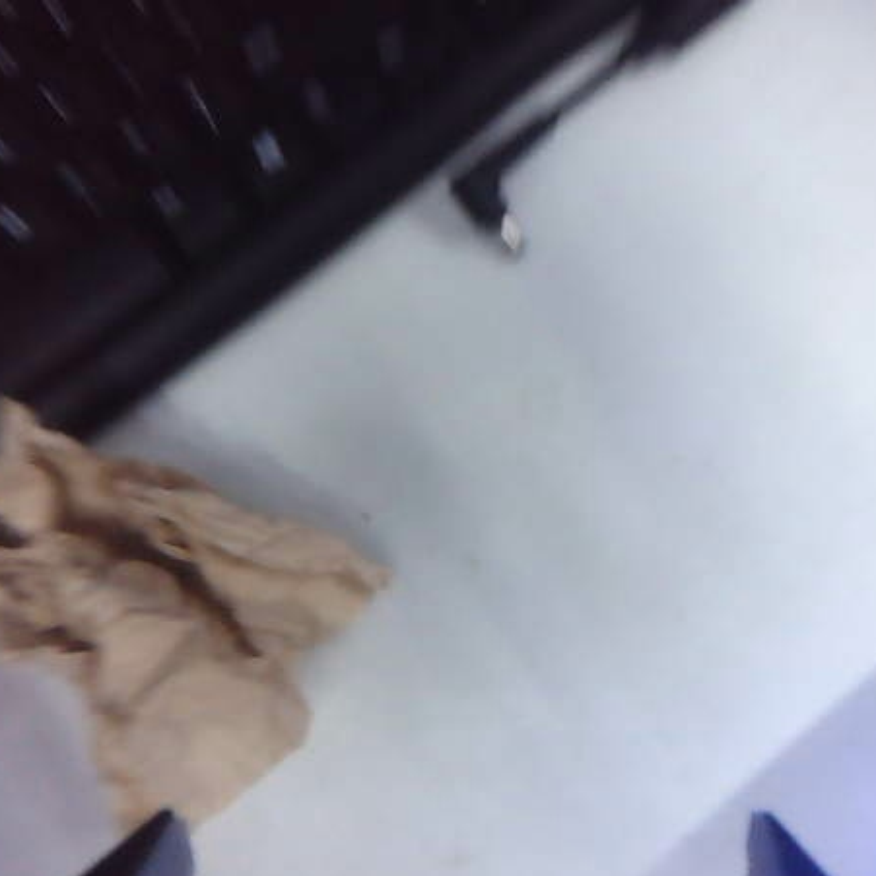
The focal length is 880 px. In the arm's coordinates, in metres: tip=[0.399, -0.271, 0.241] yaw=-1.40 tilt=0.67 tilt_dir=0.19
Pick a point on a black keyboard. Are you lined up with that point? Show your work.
Black keyboard: pixel (133, 166)
Going straight down, the gripper lands at: (518, 699)
Gap right in the picture ≈ -0.100 m
Gap up in the picture ≈ 0.132 m
Picture right, in the arm's axes = (cos(yaw), sin(yaw)) = (cos(-1.40), sin(-1.40)) = (0.170, -0.985)
Picture up, in the arm's axes = (-sin(yaw), cos(yaw)) = (0.985, 0.170)
Move = gap right × picture right + gap up × picture up = -0.100 × (0.170, -0.985) + 0.132 × (0.985, 0.170) = (0.113, 0.121) m
Goal = tip + move = (0.399, -0.271) + (0.113, 0.121) = (0.512, -0.150) m
Length of the move = √(0.113² + 0.121²) = 0.166 m
Lined up (within 0.02 m)? 0.166 ≥ 0.02, so no
